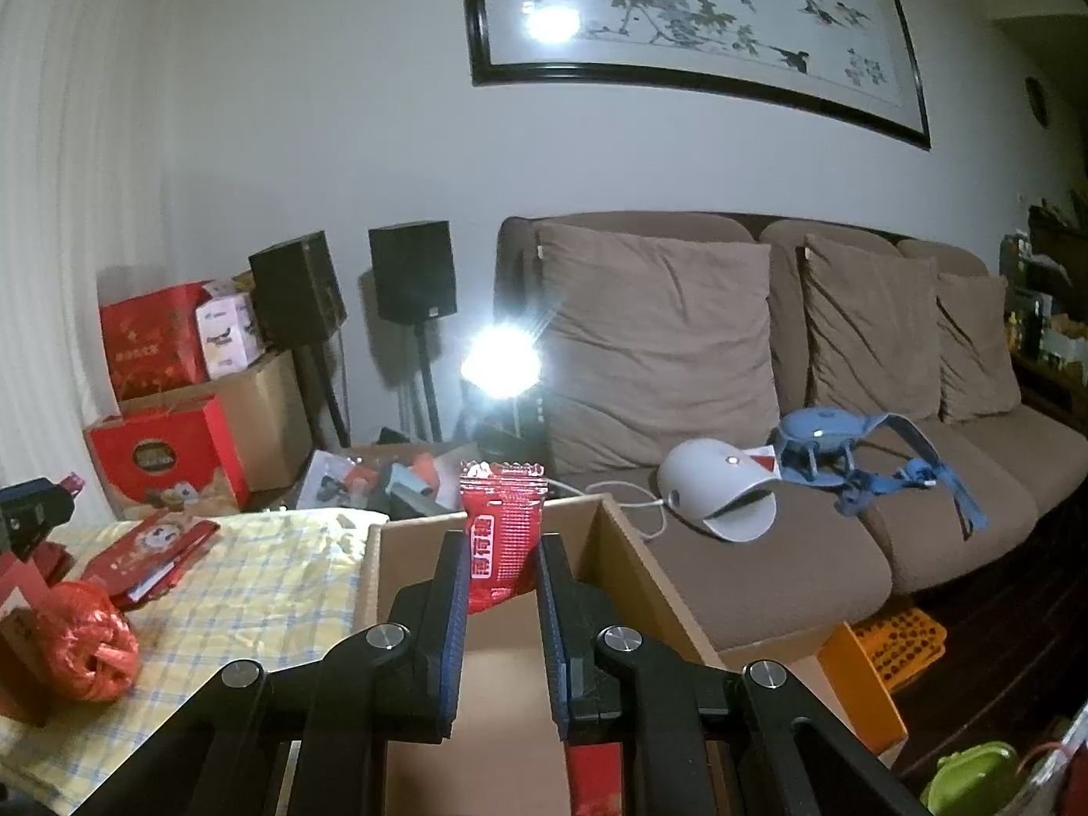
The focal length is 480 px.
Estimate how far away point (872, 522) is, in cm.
65.3
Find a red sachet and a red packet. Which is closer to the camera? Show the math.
Red sachet: at (499, 539), depth ≈ 12.7 cm
Red packet: at (595, 807), depth ≈ 24.9 cm
Depths: 12.7 < 24.9
Closer: red sachet
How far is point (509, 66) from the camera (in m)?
0.99
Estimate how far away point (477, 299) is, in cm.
122.7
